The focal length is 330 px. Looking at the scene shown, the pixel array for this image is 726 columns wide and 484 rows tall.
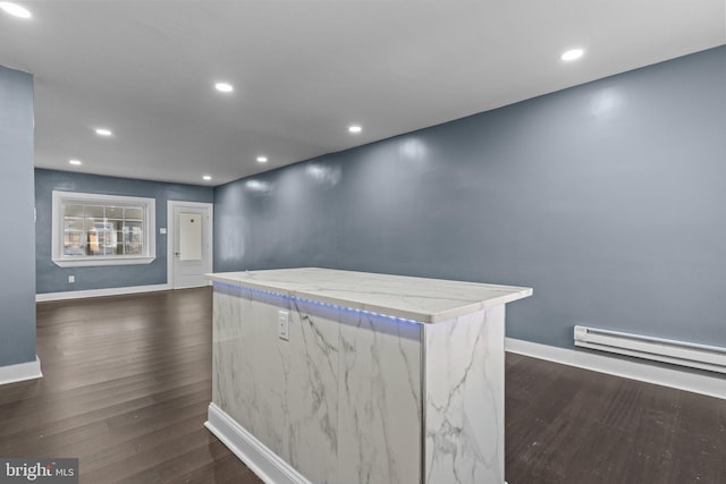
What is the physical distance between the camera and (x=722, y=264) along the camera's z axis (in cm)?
243

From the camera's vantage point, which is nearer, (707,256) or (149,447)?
(149,447)

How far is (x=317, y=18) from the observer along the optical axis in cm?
208

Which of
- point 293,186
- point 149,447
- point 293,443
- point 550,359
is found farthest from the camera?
point 293,186

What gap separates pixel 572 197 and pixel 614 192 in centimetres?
31

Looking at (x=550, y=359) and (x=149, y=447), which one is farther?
(x=550, y=359)

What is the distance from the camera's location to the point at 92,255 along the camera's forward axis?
6.86 meters

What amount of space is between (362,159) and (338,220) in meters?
1.01

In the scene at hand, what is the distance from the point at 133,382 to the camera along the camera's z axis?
273 cm

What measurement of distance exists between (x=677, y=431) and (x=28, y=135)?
17.3 feet

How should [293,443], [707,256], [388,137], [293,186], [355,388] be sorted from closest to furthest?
1. [355,388]
2. [293,443]
3. [707,256]
4. [388,137]
5. [293,186]

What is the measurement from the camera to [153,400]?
7.97 feet

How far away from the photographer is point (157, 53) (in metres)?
2.44

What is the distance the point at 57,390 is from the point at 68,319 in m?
2.99

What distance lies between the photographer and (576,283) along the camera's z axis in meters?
3.06

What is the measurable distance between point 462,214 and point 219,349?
9.32 feet

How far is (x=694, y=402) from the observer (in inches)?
93.5

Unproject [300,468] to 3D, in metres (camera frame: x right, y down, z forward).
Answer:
(-0.29, 1.05, 1.52)

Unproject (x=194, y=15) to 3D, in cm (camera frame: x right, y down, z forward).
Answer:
(-103, -139, 202)

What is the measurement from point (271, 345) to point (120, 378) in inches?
81.3

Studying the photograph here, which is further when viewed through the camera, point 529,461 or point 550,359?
point 550,359

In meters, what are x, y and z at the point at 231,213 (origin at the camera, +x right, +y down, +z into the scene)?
(-3.10, -0.67, 7.79)

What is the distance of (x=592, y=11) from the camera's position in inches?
79.9
